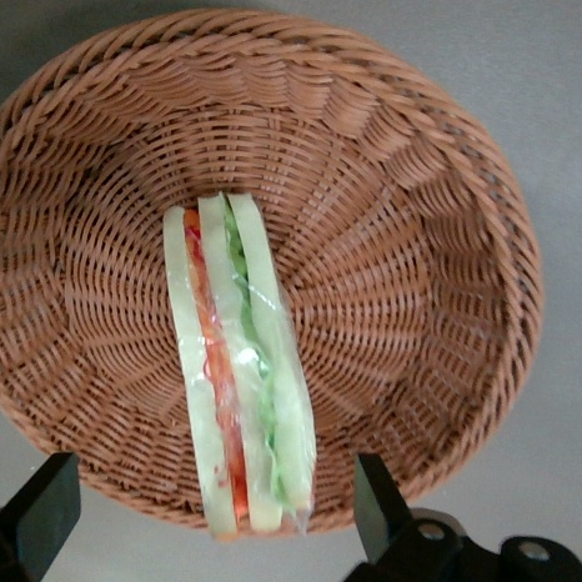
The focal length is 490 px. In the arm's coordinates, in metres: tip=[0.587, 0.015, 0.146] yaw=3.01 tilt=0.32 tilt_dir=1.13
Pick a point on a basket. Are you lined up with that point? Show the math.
Basket: at (78, 187)
Spot straight below the gripper: (239, 376)
Gap right in the picture ≈ -0.095 m
Gap up in the picture ≈ 0.061 m
Picture right, in the arm's axes = (cos(yaw), sin(yaw)) = (cos(3.01), sin(3.01)) = (-0.991, 0.131)
Picture up, in the arm's axes = (-sin(yaw), cos(yaw)) = (-0.131, -0.991)
Move = gap right × picture right + gap up × picture up = -0.095 × (-0.991, 0.131) + 0.061 × (-0.131, -0.991) = (0.086, -0.073) m
New position = tip + move = (0.587, 0.015) + (0.086, -0.073) = (0.673, -0.058) m
Distance to move = √(0.086² + (-0.073)²) = 0.113 m
Lined up (within 0.02 m)? 0.113 ≥ 0.02, so no
